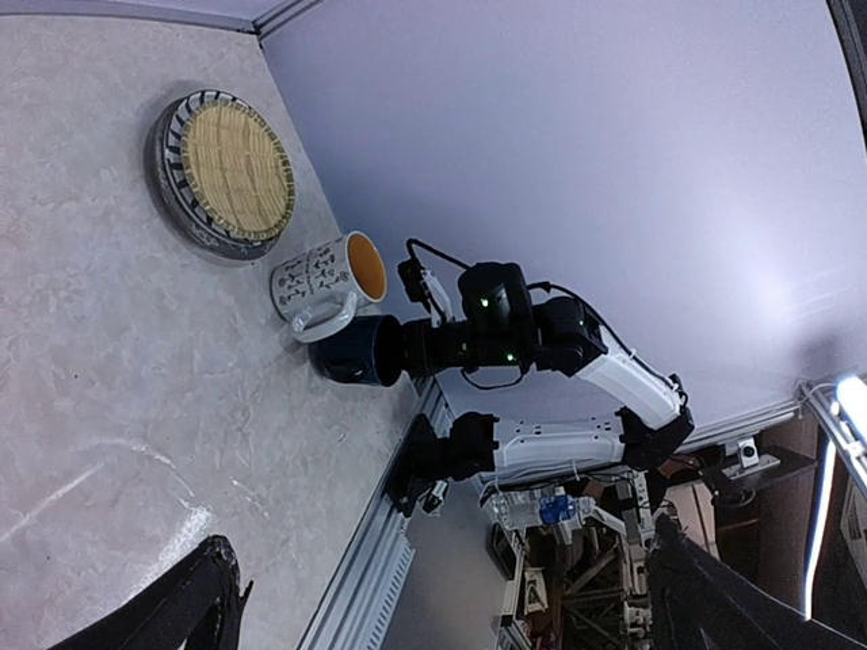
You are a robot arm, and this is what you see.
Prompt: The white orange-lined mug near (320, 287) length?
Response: roughly 14cm

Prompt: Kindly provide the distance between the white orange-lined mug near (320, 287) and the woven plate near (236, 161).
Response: roughly 18cm

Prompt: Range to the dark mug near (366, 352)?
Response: roughly 56cm

